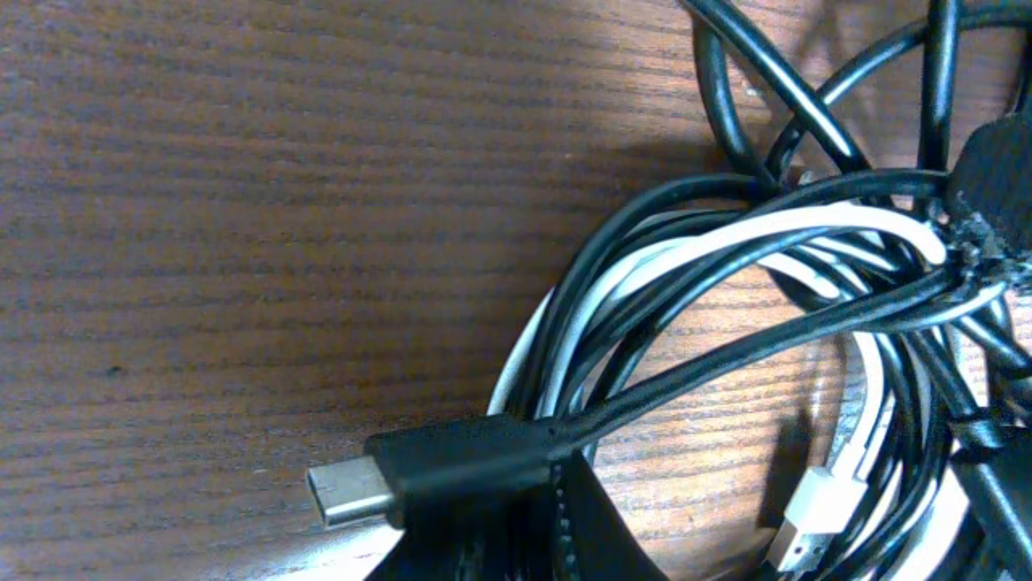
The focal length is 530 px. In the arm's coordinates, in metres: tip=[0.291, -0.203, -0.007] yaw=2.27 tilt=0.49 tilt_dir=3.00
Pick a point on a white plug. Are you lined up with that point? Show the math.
White plug: at (815, 515)
Spot straight below the gripper: (503, 463)
Gap right in the picture ≈ 0.070 m
Gap up in the picture ≈ -0.020 m
Picture right, in the arm's axes = (cos(yaw), sin(yaw)) = (cos(2.27), sin(2.27)) = (-0.644, 0.765)
Picture up, in the arm's axes = (-sin(yaw), cos(yaw)) = (-0.765, -0.644)
Move = gap right × picture right + gap up × picture up = 0.070 × (-0.644, 0.765) + (-0.020) × (-0.765, -0.644) = (-0.030, 0.066) m
Goal = tip + move = (0.291, -0.203) + (-0.030, 0.066) = (0.261, -0.137) m
Distance to move = √((-0.030)² + 0.066²) = 0.072 m
Lined up (within 0.02 m)? 0.072 ≥ 0.02, so no
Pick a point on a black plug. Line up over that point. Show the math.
Black plug: at (410, 468)
Spot straight below the gripper: (503, 463)
Gap right in the picture ≈ -0.022 m
Gap up in the picture ≈ 0.014 m
Picture right, in the arm's axes = (cos(yaw), sin(yaw)) = (cos(2.27), sin(2.27)) = (-0.644, 0.765)
Picture up, in the arm's axes = (-sin(yaw), cos(yaw)) = (-0.765, -0.644)
Move = gap right × picture right + gap up × picture up = -0.022 × (-0.644, 0.765) + 0.014 × (-0.765, -0.644) = (0.003, -0.026) m
Goal = tip + move = (0.291, -0.203) + (0.003, -0.026) = (0.294, -0.229) m
Distance to move = √(0.003² + (-0.026)²) = 0.026 m
Lined up already (within 0.02 m)? 0.026 ≥ 0.02, so no
